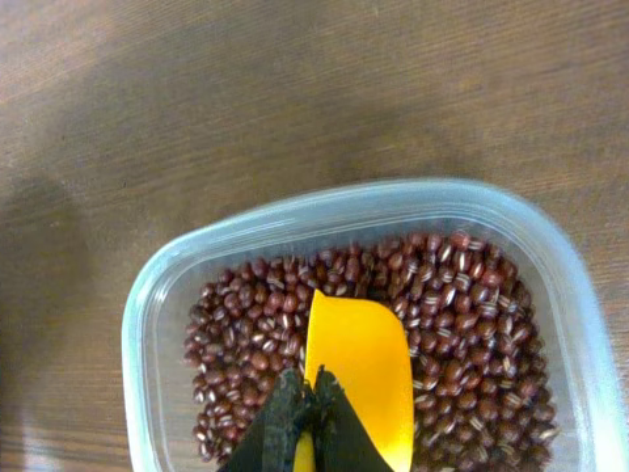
- I'd like the distance from the camera to the surface at (347, 49). Give it in mm.
- The camera is 218 millimeters from the surface at (347, 49).
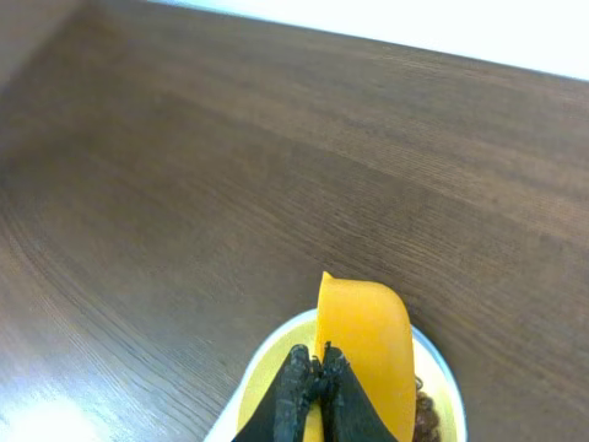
- I'd like the distance from the camera to the surface at (58, 22). Give it in mm.
- The camera is 748 millimeters from the surface at (58, 22).
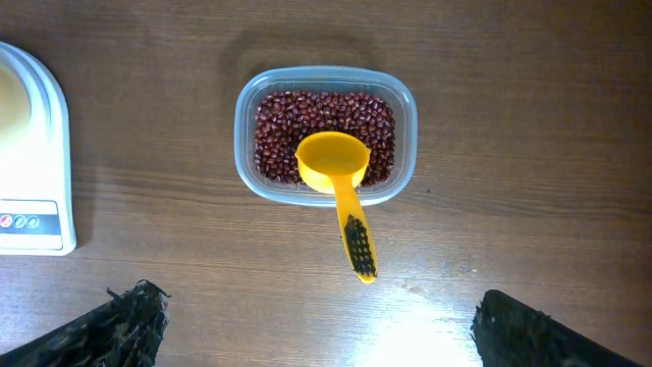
- I'd like the distance from the camera to the surface at (347, 337). Give it in mm.
- The camera is 377 millimeters from the surface at (347, 337).
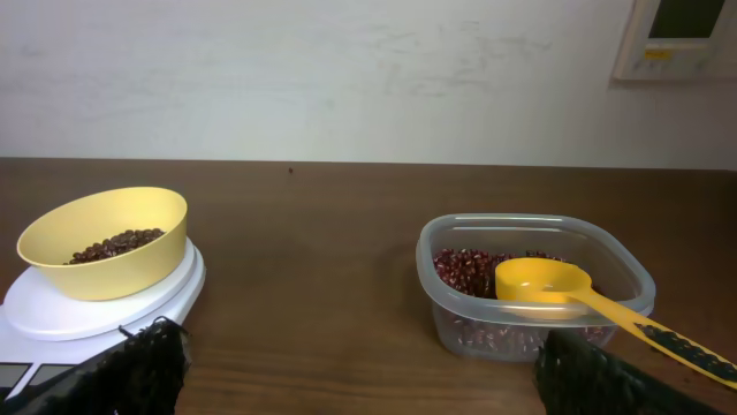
- I'd like the distance from the camera to the surface at (109, 364). Give it in mm.
- The camera is 69 millimeters from the surface at (109, 364).
